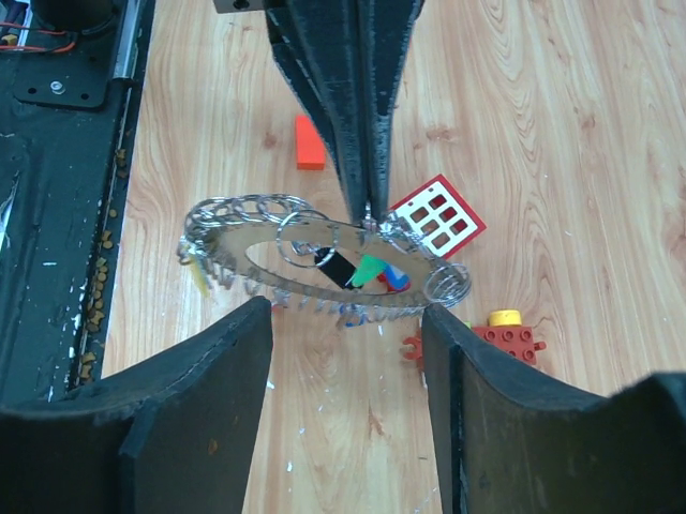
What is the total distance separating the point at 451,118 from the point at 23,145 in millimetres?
388

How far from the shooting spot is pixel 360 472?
0.349 m

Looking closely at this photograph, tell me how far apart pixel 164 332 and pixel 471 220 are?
10.51 inches

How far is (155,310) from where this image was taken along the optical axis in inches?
14.32

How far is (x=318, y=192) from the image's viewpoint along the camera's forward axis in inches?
16.48

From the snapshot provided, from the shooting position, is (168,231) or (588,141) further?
(588,141)

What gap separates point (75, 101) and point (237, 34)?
0.535 ft

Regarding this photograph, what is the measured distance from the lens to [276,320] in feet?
1.231

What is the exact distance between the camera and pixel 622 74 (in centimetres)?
53.4

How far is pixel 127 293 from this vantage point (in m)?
0.364

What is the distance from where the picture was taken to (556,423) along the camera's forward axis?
46 mm

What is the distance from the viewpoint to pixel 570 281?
432 millimetres

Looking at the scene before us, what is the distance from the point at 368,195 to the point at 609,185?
1.391 feet

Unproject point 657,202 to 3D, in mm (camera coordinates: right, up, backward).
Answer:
(343, 59, -481)

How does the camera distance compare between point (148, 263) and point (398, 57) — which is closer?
point (398, 57)

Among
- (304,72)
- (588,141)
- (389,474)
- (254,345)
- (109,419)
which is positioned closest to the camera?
(109,419)

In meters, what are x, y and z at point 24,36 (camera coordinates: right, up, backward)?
(-0.281, 0.195, -0.415)
